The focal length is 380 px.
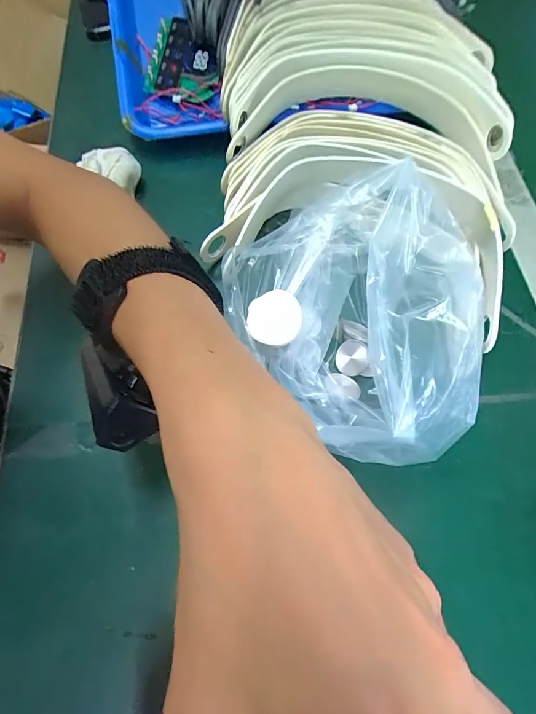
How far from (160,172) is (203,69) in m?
0.115

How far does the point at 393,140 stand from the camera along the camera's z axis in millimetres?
331

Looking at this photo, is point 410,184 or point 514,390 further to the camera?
point 514,390

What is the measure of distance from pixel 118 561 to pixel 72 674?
56 mm

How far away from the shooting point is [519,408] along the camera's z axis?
266 millimetres

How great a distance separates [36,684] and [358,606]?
20.8cm

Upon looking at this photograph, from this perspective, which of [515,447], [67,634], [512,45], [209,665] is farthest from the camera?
[512,45]

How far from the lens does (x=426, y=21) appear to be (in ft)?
1.127

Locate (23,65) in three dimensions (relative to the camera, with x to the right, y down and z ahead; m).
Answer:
(-0.682, -0.814, 1.063)

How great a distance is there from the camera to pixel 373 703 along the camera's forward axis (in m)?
0.092

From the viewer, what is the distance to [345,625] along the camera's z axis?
3.85 inches

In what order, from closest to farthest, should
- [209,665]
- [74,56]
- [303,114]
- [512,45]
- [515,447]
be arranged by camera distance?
[209,665]
[515,447]
[303,114]
[74,56]
[512,45]

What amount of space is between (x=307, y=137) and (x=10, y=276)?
118.3 cm

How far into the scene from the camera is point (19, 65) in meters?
1.064

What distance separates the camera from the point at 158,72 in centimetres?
36.7

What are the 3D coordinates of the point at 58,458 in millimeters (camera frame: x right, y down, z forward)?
(-137, 66, 249)

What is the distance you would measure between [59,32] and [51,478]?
47.57 inches

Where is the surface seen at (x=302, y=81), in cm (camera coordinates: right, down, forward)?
(2.9, -23.4, 32.3)

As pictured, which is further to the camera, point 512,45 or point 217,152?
point 512,45

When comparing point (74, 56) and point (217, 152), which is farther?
point (74, 56)

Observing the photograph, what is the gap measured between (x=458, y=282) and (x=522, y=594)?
0.187 m

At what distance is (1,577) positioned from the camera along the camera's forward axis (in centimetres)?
22.0

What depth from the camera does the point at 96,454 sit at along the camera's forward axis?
0.819 ft
